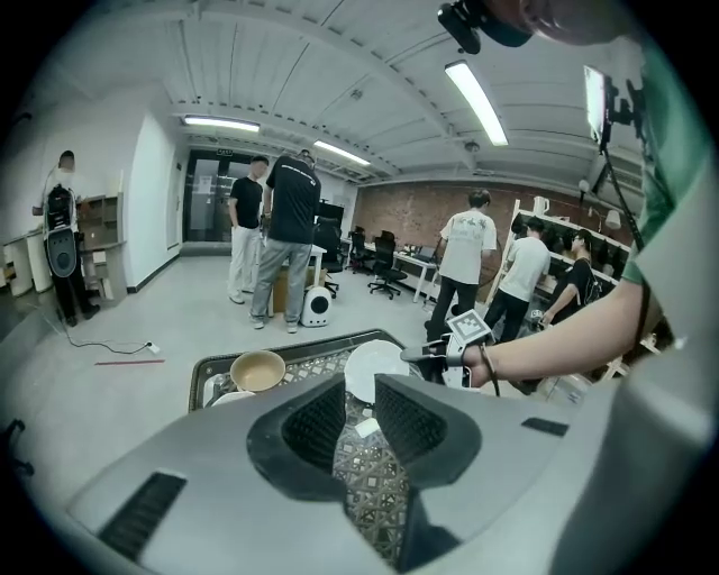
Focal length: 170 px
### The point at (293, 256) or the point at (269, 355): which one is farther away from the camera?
The point at (293, 256).

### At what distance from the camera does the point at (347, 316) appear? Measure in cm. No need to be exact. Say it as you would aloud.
Two hundred sixteen centimetres.

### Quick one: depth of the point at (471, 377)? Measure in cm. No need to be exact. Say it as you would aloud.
Twenty-six centimetres.

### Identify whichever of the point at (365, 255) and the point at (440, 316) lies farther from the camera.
The point at (365, 255).

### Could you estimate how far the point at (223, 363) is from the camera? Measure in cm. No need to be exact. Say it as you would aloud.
Thirty-four centimetres.

